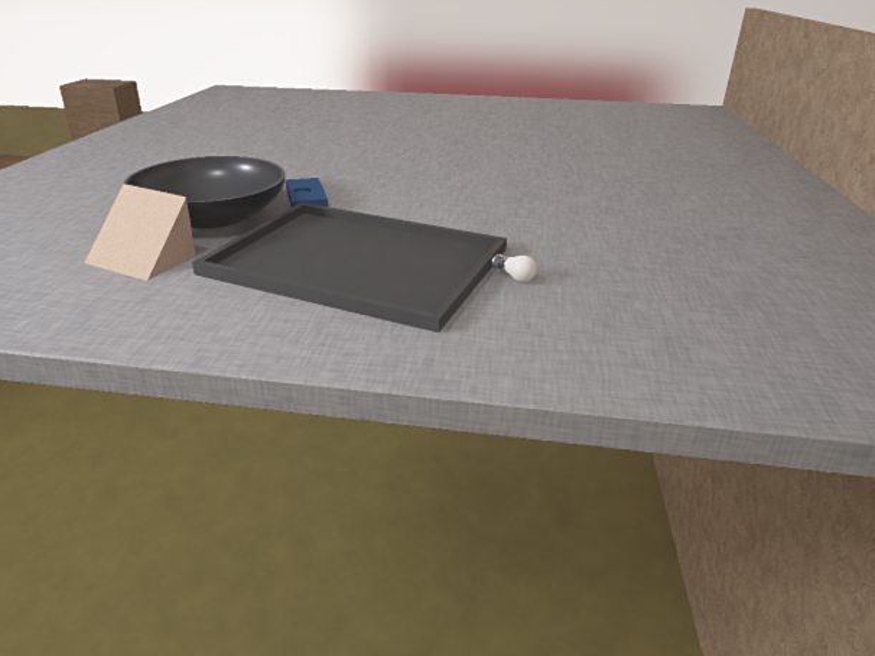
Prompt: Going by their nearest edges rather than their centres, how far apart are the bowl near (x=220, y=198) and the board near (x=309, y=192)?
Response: 2.1 cm

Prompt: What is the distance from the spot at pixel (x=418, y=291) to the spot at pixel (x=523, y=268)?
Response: 10.1 cm

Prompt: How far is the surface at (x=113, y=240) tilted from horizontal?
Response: 45 degrees

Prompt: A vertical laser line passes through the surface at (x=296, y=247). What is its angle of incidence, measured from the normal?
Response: 0 degrees

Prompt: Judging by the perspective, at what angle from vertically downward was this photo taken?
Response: 60 degrees

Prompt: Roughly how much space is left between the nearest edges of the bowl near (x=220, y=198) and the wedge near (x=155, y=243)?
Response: 1.1 cm

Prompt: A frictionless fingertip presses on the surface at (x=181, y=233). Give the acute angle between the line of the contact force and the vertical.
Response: 90 degrees

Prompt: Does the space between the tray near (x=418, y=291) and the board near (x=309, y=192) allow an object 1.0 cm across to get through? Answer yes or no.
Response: yes

